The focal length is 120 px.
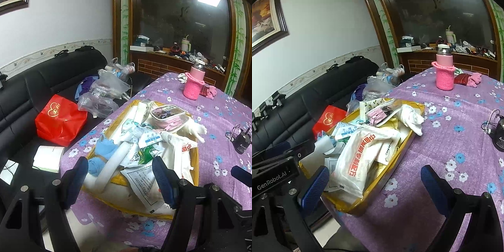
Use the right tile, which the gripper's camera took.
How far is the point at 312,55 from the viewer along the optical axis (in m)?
0.981

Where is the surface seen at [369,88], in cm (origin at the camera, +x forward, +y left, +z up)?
(103.1, 7.4, 33.2)

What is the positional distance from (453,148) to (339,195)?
8.72 inches

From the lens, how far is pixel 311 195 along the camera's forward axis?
6.3 cm

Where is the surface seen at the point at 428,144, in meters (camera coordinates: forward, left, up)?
(0.227, -0.104, -0.037)

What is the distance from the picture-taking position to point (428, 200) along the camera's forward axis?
0.467ft

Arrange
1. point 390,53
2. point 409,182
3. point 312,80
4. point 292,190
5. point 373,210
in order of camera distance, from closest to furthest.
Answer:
point 292,190, point 373,210, point 409,182, point 312,80, point 390,53

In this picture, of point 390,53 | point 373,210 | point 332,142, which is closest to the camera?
point 373,210

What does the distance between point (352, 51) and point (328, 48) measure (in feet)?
1.087

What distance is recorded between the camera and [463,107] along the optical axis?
28.5cm

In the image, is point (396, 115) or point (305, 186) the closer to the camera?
point (305, 186)

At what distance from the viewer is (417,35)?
1.092 meters

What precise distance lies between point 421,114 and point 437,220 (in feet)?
0.696

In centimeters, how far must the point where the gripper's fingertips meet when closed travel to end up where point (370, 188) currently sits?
3.8

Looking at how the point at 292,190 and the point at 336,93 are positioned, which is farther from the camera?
the point at 336,93

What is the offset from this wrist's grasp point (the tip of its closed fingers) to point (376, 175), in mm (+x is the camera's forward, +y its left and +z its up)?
(39, -1, -31)

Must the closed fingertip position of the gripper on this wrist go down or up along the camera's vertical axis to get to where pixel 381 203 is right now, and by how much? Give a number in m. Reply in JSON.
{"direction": "down", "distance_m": 0.078}

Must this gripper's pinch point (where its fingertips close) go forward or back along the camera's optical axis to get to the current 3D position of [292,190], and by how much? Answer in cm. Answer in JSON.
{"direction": "back", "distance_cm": 6.9}

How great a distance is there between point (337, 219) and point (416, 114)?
0.235 m

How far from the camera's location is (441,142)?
0.728ft

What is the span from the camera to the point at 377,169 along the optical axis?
173mm

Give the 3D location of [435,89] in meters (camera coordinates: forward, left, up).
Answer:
(0.407, -0.224, 0.142)

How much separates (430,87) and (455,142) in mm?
296

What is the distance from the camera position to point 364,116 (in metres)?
0.296

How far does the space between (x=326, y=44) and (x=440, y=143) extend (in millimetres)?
1463

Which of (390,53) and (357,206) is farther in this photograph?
(390,53)

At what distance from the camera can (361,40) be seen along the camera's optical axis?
131.5 centimetres
